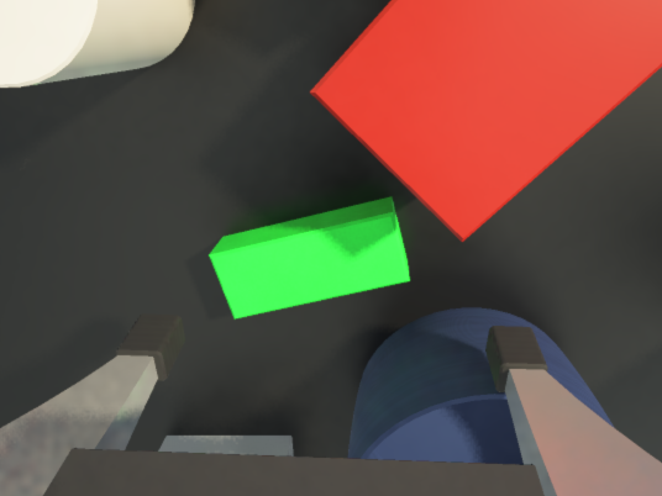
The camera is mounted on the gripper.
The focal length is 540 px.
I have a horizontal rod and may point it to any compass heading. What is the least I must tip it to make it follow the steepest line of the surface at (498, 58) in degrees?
0°
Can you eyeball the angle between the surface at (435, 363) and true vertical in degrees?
1°
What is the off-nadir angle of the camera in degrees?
22°
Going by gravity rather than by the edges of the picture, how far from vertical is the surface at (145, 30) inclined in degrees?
0°
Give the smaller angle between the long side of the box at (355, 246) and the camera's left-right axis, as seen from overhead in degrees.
16°
